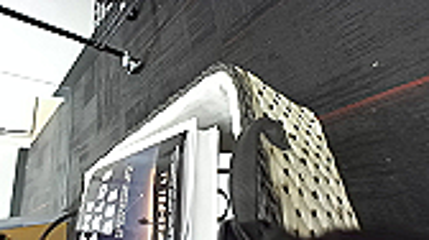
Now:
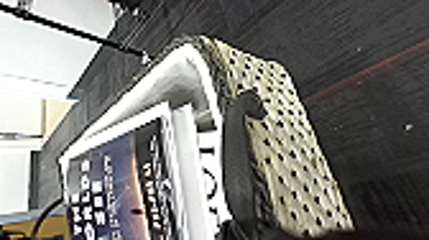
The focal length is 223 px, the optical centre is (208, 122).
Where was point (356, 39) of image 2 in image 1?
[371, 51]
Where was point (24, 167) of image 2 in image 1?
[10, 164]
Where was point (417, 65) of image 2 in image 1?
out of view
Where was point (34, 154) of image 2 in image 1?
[22, 151]
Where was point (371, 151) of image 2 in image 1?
[385, 207]
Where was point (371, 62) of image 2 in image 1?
[391, 83]
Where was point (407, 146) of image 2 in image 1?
out of view
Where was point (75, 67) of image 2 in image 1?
[60, 64]
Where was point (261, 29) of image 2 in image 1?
[253, 32]
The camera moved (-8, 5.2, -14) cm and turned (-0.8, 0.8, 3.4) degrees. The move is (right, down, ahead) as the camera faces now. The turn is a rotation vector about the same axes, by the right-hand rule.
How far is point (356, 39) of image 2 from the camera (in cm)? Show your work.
In image 1: (371, 51)
Lens distortion: small
With the camera's turn undone = (371, 51) rotated by (0.8, -0.8, -3.4) degrees = (362, 39)
Parallax in x = 362 − 356 = 6 px, too small to triangulate
Depth by eye ≈ 57.4 cm
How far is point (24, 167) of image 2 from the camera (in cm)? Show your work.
In image 1: (10, 164)
Lens distortion: small
With the camera's turn undone = (10, 164) rotated by (0.8, -0.8, -3.4) degrees = (8, 173)
Parallax in x = 8 − 24 = -16 px
Pixels from centre = 8 − 208 = -200 px
Depth = (focal length × move right − pixels from centre × move ahead) ÷ parallax = (223 × (-8) − (-200) × (-14)) ÷ (-16) = (-1784 − 2800) ÷ (-16) = -4584 ÷ (-16) = 286.5 cm
